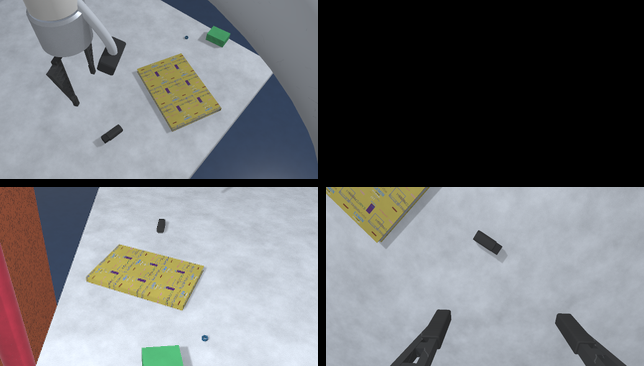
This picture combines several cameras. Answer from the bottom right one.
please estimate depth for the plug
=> 256 millimetres
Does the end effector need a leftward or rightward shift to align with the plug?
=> left
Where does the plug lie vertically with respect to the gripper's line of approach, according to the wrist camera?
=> up 20 millimetres
